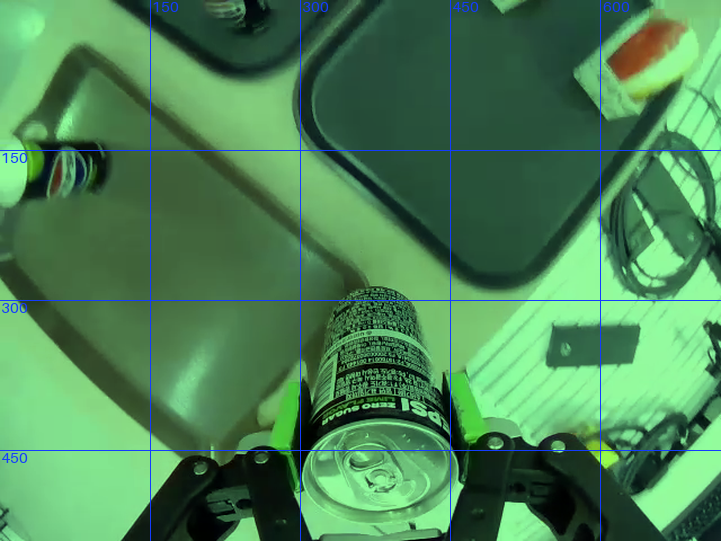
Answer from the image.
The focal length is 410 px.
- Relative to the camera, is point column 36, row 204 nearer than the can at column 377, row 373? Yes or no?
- No.
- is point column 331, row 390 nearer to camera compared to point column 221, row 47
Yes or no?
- Yes.
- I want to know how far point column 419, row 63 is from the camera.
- Approx. 11.9 inches.
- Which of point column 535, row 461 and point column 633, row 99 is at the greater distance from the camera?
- Point column 633, row 99.
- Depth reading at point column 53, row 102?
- Approx. 11.5 inches.
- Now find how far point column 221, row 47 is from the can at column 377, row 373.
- Approx. 12.7 inches.
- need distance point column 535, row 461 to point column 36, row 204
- Approx. 19.4 inches.
